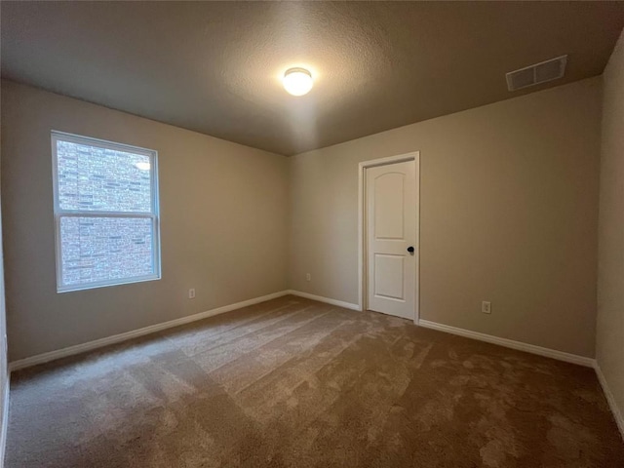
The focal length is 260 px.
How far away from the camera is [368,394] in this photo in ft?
6.34

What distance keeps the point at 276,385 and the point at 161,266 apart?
6.82 feet

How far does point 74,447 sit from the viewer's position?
1.49 m

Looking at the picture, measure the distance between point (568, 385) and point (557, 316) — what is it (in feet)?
2.11

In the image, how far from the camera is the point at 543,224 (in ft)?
8.08

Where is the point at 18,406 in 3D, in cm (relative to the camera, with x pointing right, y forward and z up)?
(-203, 181, -119)

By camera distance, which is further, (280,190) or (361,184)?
(280,190)

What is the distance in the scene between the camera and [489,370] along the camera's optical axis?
7.27ft

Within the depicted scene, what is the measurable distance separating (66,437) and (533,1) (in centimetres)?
369

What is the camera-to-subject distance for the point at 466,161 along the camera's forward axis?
9.45ft

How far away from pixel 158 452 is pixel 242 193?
10.4ft

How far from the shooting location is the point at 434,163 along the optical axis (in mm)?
3102

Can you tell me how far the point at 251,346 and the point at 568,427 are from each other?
2.46 metres

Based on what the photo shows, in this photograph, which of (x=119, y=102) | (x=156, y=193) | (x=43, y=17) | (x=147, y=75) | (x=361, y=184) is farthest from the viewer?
(x=361, y=184)

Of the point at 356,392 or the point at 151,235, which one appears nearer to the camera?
the point at 356,392

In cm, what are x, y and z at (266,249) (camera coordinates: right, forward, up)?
(-76, 443, -25)

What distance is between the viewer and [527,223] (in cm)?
254

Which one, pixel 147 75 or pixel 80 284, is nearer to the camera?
pixel 147 75

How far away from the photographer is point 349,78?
224 centimetres

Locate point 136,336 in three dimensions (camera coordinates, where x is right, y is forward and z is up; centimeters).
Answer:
(-196, 295, -115)

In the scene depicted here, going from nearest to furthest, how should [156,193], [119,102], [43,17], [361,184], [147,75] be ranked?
1. [43,17]
2. [147,75]
3. [119,102]
4. [156,193]
5. [361,184]

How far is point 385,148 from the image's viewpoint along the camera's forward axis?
351 centimetres

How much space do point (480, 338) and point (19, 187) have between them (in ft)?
15.3
